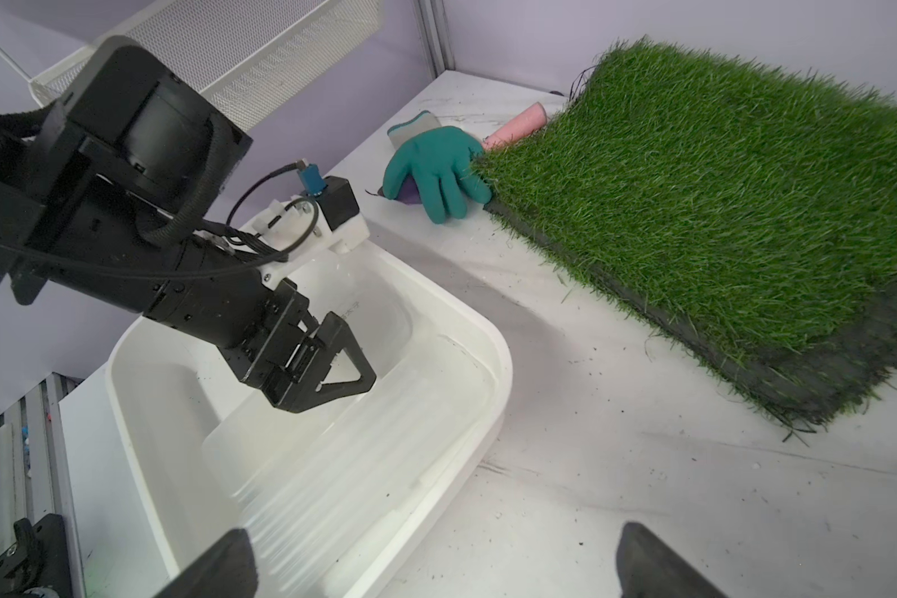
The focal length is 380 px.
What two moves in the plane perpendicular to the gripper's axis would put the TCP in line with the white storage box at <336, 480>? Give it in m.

left by 0.077; down by 0.150

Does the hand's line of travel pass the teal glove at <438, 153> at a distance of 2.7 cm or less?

no

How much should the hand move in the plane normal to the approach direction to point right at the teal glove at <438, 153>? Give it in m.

right by 0.006; up by 0.061

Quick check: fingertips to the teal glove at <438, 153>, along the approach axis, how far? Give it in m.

0.440

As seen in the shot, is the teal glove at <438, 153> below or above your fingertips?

above

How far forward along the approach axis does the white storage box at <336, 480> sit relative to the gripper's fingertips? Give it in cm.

16.1

